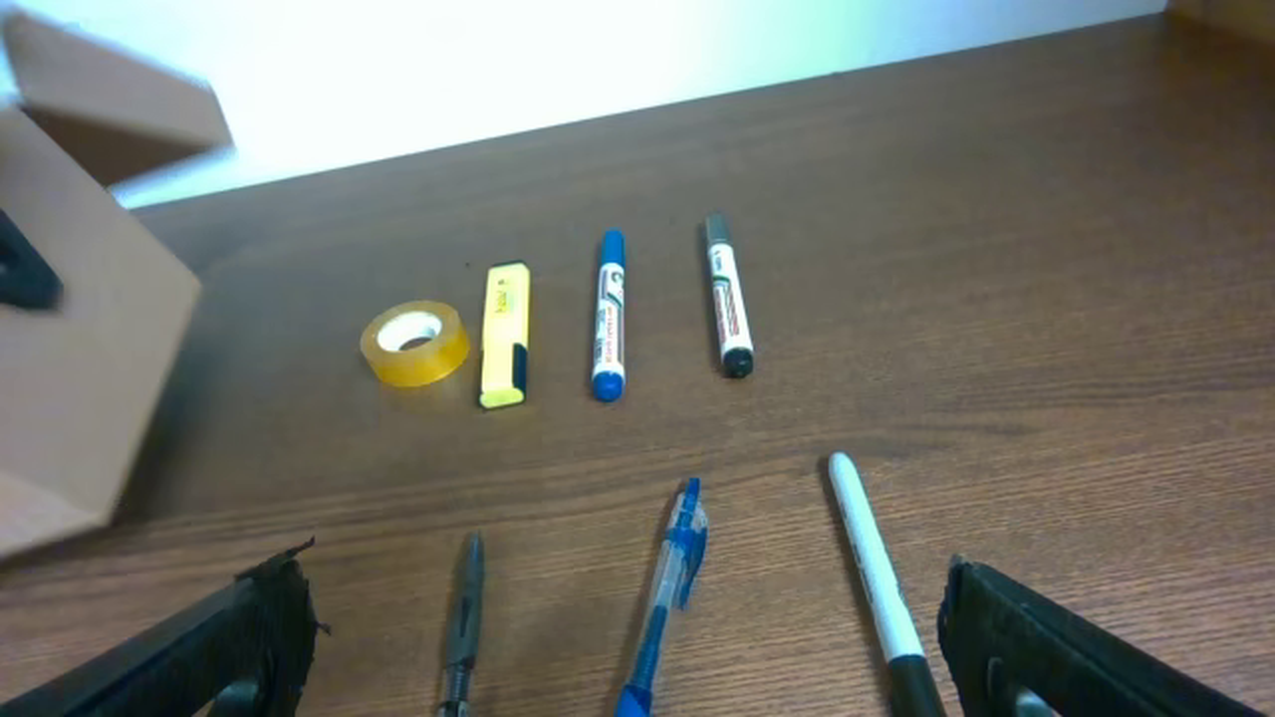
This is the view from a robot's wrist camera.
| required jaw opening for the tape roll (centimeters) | 5.2 |
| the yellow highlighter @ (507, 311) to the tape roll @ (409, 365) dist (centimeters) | 6.1 |
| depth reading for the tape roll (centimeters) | 34.7 |
